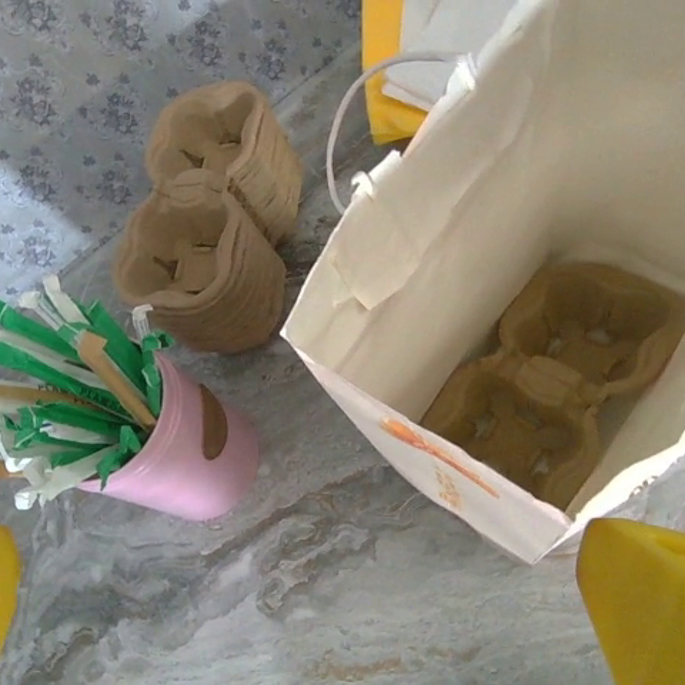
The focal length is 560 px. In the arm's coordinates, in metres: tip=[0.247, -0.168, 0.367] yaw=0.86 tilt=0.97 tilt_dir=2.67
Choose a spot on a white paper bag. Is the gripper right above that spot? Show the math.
White paper bag: at (588, 149)
Going straight down, the gripper lands at: (462, 617)
Gap right in the image ≈ 0.116 m
Gap up in the image ≈ 0.233 m
Image right, in the arm's axes = (cos(yaw), sin(yaw)) = (cos(0.86), sin(0.86)) = (0.652, 0.758)
Image up, in the arm's axes = (-sin(yaw), cos(yaw)) = (-0.758, 0.652)
Move = gap right * image right + gap up * image up = 0.116 * (0.652, 0.758) + 0.233 * (-0.758, 0.652) = (-0.101, 0.240) m
Target = tip + move = (0.247, -0.168) + (-0.101, 0.240) = (0.146, 0.072) m
Distance to move = sqrt((-0.101)^2 + 0.240^2) = 0.260 m
Lined up (within 0.02 m)? 0.260 >= 0.02, so no
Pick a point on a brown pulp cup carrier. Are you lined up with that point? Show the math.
Brown pulp cup carrier: at (196, 260)
Going straight down, the gripper lands at: (462, 617)
Gap right in the image ≈ -0.170 m
Gap up in the image ≈ 0.269 m
Image right, in the arm's axes = (cos(yaw), sin(yaw)) = (cos(0.86), sin(0.86)) = (0.652, 0.758)
Image up, in the arm's axes = (-sin(yaw), cos(yaw)) = (-0.758, 0.652)
Move = gap right * image right + gap up * image up = -0.170 * (0.652, 0.758) + 0.269 * (-0.758, 0.652) = (-0.315, 0.047) m
Target = tip + move = (0.247, -0.168) + (-0.315, 0.047) = (-0.068, -0.121) m
Distance to move = sqrt((-0.315)^2 + 0.047^2) = 0.318 m
Lined up (within 0.02 m)? 0.318 >= 0.02, so no
